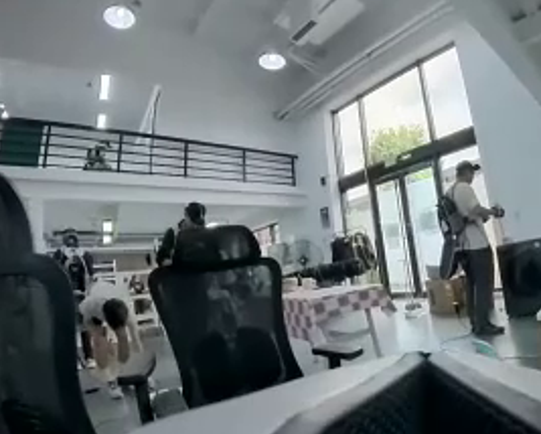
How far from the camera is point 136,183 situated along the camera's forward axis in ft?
20.546

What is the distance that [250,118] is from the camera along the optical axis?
25.563ft

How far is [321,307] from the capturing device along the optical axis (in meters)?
1.901

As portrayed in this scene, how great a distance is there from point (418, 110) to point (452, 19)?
5.898 feet

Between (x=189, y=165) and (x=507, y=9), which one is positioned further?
(x=189, y=165)

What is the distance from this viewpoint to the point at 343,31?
5.834 metres

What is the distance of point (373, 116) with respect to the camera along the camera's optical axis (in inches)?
239.96

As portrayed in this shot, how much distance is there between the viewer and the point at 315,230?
24.094ft

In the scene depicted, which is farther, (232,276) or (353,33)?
(353,33)

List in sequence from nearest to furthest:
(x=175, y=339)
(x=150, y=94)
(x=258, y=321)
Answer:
(x=175, y=339) → (x=258, y=321) → (x=150, y=94)

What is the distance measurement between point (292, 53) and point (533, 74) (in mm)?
5262

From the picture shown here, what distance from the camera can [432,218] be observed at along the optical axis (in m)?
4.843

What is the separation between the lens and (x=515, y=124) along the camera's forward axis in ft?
10.405

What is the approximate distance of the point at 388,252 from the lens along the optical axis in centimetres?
578.4

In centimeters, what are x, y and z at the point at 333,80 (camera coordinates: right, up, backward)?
(117.3, 294.9, -627.8)

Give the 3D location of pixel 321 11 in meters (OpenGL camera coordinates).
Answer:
(0.622, 3.718, -5.020)

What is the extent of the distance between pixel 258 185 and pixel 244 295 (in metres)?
6.112

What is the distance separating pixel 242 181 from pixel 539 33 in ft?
20.706

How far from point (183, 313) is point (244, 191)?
6.058 m

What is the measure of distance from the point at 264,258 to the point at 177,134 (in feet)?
20.863

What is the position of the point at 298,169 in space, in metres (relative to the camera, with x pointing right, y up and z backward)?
(0.681, 1.210, -7.981)

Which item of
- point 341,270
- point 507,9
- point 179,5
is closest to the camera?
point 507,9

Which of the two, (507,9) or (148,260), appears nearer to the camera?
(507,9)
